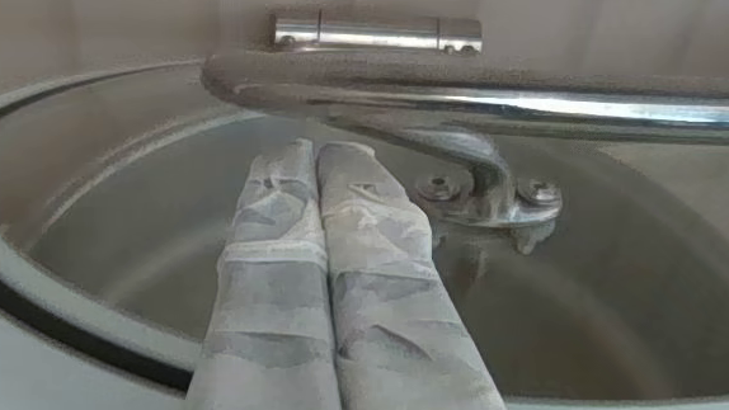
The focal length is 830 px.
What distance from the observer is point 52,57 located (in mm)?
421

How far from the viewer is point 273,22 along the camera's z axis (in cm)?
45.8

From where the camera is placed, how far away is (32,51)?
0.42 m

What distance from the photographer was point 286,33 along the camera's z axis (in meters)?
0.45

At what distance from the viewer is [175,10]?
0.43 meters

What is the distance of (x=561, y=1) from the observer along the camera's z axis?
50.2 centimetres

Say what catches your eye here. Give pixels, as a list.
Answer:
- thin steel loop handle (575, 104)

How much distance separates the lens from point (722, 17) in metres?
0.54

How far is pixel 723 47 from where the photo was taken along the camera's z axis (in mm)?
558
